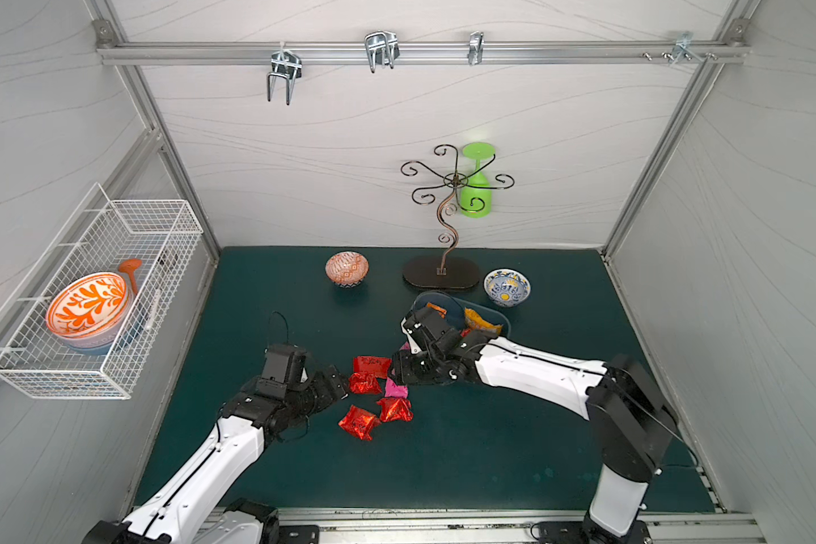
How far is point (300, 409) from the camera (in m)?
0.708
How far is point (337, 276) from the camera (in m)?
1.168
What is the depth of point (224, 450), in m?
0.524
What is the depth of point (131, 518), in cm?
43.0
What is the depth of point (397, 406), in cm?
89.1
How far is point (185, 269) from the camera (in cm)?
75.8
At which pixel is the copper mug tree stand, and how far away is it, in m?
(440, 272), 1.171 m
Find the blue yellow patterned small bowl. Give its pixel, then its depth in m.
(510, 287), 1.135 m
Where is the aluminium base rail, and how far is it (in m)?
(429, 539), 0.764 m
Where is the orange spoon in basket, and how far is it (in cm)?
(131, 265), 76.0 cm
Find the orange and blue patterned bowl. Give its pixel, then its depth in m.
(346, 268), 1.177 m
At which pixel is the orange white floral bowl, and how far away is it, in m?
(88, 312), 0.653 m
